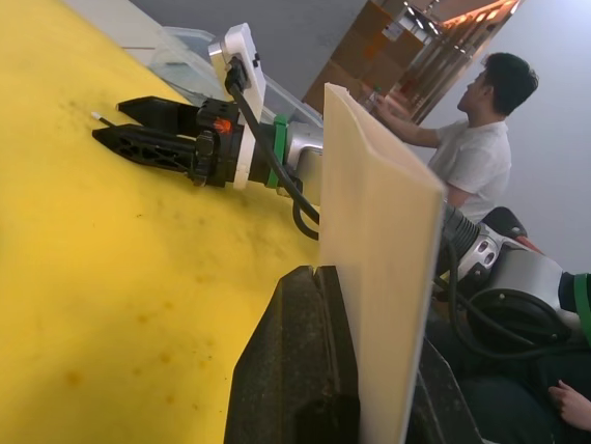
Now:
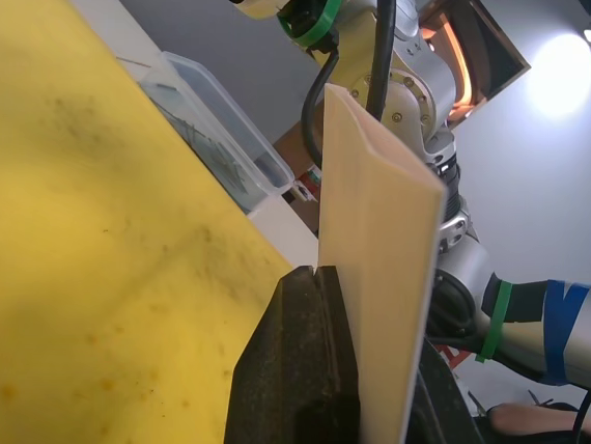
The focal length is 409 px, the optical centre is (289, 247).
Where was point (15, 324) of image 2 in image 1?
[68, 316]
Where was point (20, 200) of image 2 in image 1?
[52, 203]
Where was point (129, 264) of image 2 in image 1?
[167, 242]
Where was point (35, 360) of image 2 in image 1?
[93, 346]
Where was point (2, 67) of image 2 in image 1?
[12, 83]
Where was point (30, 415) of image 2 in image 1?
[97, 395]
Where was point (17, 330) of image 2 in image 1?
[71, 321]
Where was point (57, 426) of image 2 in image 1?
[124, 401]
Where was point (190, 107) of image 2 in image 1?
[202, 77]
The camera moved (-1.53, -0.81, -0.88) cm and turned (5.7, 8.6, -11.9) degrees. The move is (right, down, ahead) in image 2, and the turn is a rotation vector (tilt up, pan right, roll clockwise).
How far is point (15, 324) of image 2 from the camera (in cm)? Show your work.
In image 1: (68, 316)
Lens distortion: small
Without the rotation = (68, 316) rotated by (-5.7, -8.6, 11.9) degrees = (-39, 308)
Parallax in x = -39 - 15 = -54 px
Pixels from centre = -39 - 289 = -328 px
Depth = (focal length * move right - pixels from centre * move ahead) / parallax = (409 * (-1.53) - (-328) * (-0.88)) / (-54) = (-625.77 - 288.64) / (-54) = -914.41 / (-54) = 16.9 cm
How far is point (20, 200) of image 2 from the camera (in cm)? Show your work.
In image 1: (52, 203)
Lens distortion: small
Without the rotation = (52, 203) rotated by (-5.7, -8.6, 11.9) degrees = (-22, 182)
Parallax in x = -22 - 20 = -42 px
Pixels from centre = -22 - 289 = -311 px
Depth = (focal length * move right - pixels from centre * move ahead) / parallax = (409 * (-1.53) - (-311) * (-0.88)) / (-42) = (-625.77 - 273.68) / (-42) = -899.45 / (-42) = 21.4 cm
